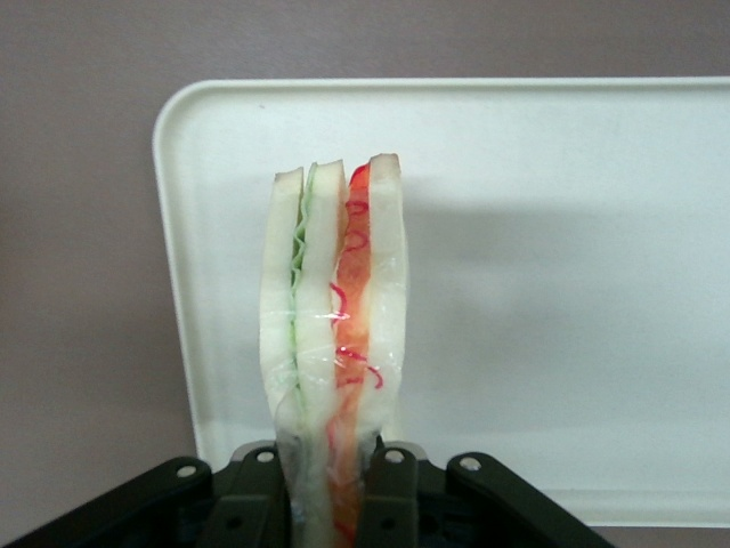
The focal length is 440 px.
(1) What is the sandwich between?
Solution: The sandwich is between the black jaws of the gripper.
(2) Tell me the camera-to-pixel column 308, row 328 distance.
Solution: 14.0 centimeters
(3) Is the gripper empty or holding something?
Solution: Holding something
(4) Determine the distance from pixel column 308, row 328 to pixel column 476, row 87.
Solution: 15.4 centimeters
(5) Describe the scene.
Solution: A black gripper holds a sandwich in clear wrapping, with white bread and green and orange-red fillings. Behind it is a white rectangular tray with rounded corners. The tray rests on a plain grey-brown surface.
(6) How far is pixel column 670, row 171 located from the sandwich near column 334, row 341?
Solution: 20.5 centimeters
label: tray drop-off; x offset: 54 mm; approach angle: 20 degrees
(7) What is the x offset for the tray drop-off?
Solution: The x offset for the tray drop-off is 54 mm.
